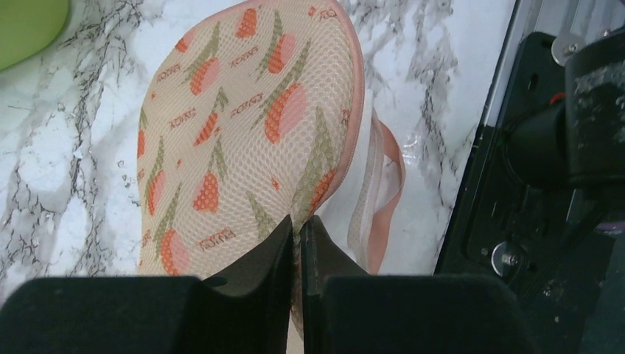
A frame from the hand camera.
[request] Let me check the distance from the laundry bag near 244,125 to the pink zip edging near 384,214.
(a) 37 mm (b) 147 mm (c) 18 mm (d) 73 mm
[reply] b
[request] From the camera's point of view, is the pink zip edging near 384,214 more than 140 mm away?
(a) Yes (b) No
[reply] a
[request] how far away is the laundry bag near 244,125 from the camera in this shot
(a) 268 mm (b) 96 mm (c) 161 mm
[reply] c
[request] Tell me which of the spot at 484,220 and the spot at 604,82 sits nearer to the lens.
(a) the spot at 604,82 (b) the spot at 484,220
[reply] a
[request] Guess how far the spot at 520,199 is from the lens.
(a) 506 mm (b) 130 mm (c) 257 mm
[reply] c
